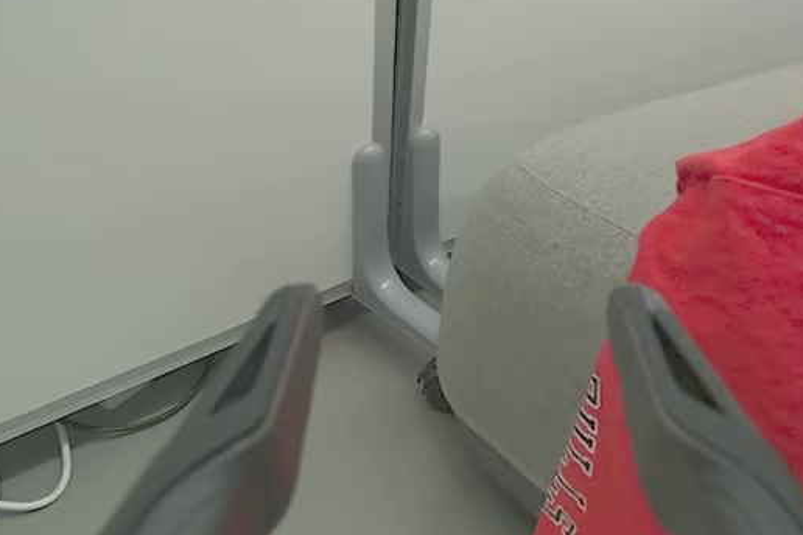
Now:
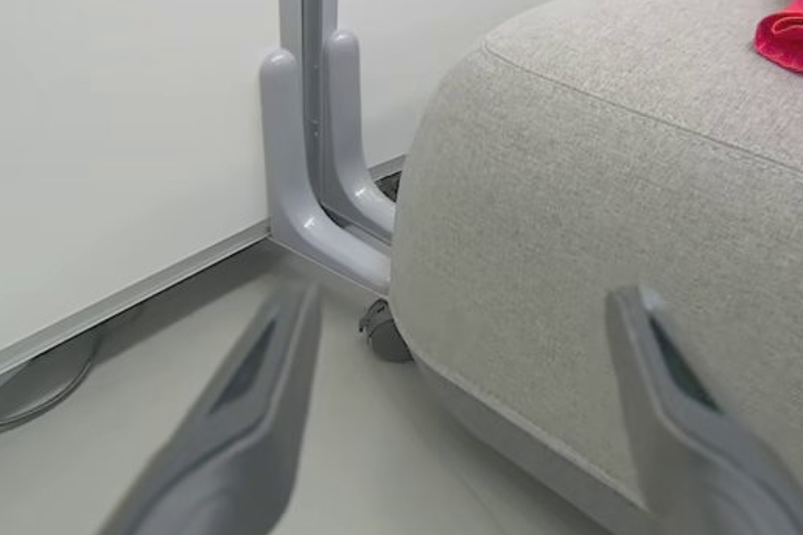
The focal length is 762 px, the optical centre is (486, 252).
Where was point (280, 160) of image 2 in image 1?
[365, 232]
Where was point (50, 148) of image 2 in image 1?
[184, 216]
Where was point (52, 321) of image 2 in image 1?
[171, 350]
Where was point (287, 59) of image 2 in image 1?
[377, 151]
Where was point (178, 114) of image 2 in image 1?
[285, 192]
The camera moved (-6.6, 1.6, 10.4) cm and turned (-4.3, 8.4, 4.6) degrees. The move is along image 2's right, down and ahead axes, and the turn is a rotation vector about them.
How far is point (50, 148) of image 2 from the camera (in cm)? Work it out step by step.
Match in image 1: (184, 216)
Lens distortion: small
With the camera's turn undone = (184, 216) rotated by (4.3, -8.4, -4.6) degrees = (39, 185)
Parallax in y = 185 - 148 = 37 px
Pixels from centre = 185 - 252 = -67 px
Depth = (focal length * move down - pixels from centre * move ahead) / parallax = (762 * 1.6 - (-67) * 10.4) / 37 = (1219.2 - (-696.8)) / 37 = 1916 / 37 = 51.8 cm
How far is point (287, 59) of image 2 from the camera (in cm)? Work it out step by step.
Match in image 1: (377, 151)
Lens distortion: small
With the camera's turn undone = (377, 151) rotated by (4.3, -8.4, -4.6) degrees = (247, 102)
Parallax in y = 102 - 59 = 43 px
Pixels from centre = 102 - 252 = -150 px
Depth = (focal length * move down - pixels from centre * move ahead) / parallax = (762 * 1.6 - (-150) * 10.4) / 43 = (1219.2 - (-1560)) / 43 = 2779.2 / 43 = 64.6 cm
